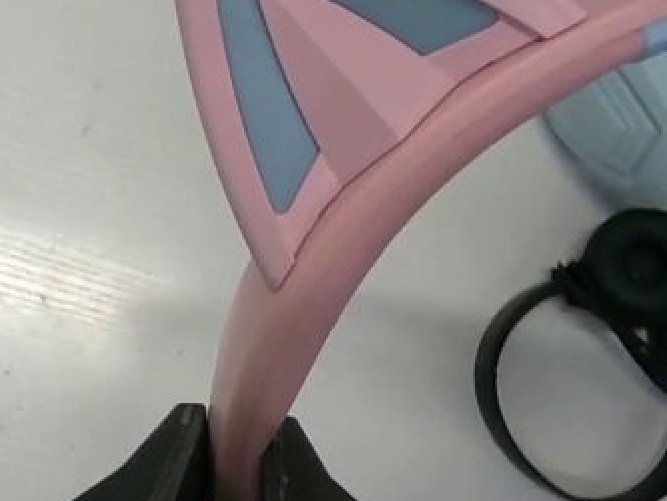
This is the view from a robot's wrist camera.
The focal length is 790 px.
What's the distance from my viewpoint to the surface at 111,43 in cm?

45.2 cm

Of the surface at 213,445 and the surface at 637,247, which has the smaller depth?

the surface at 213,445

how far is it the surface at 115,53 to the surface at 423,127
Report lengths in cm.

38.4 cm

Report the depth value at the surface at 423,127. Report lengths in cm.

10.6 cm

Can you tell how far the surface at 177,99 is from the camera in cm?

45.8 cm

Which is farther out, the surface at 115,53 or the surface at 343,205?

the surface at 115,53

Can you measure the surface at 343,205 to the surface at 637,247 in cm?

41.5 cm

